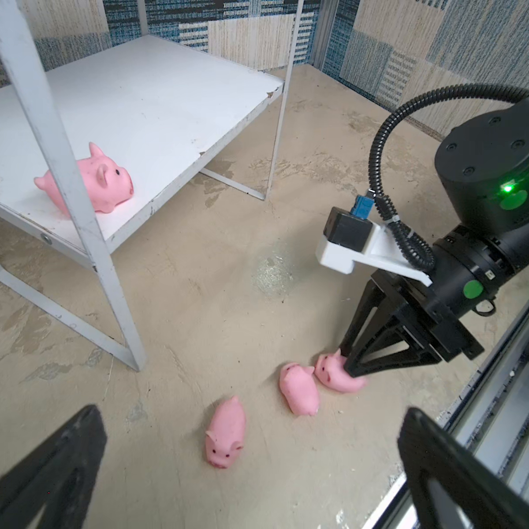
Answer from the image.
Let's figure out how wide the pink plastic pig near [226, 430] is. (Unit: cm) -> Around 3.0 cm, I'd say.
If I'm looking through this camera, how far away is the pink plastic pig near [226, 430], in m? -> About 0.244 m from the camera.
